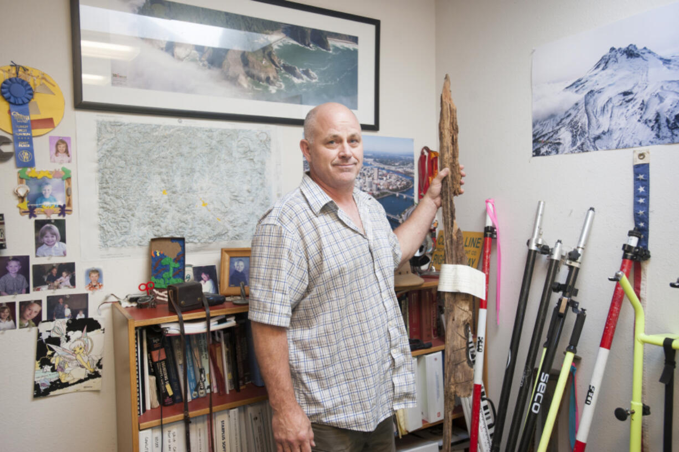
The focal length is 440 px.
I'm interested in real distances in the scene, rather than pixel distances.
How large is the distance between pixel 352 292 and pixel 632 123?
1.14 metres

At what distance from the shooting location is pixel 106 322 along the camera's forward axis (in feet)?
5.33

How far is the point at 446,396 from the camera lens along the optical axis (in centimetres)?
151

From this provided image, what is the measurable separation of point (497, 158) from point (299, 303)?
1242 mm

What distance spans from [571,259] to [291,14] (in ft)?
5.03

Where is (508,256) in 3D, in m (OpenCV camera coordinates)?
(0.76, 0.14, 1.99)

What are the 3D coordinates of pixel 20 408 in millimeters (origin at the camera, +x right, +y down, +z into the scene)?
(-1087, 623, 1507)

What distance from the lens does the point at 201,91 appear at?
1758mm

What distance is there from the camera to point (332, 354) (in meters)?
1.29

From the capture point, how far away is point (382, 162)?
2.22m

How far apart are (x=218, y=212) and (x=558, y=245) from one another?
1350 millimetres

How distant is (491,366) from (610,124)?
118 centimetres

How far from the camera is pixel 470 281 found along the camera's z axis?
1493 mm

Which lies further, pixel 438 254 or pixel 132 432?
pixel 438 254

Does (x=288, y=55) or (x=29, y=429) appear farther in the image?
(x=288, y=55)

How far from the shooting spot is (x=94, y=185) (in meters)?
1.60

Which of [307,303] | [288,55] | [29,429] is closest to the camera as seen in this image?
[307,303]

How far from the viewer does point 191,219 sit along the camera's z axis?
176 centimetres

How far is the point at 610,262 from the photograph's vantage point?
5.26ft

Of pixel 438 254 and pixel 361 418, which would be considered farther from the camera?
pixel 438 254

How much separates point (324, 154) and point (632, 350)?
1255 mm

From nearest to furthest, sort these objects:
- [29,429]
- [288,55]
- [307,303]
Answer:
[307,303], [29,429], [288,55]

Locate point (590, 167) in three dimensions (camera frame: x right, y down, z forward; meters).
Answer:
(0.94, -0.22, 1.66)
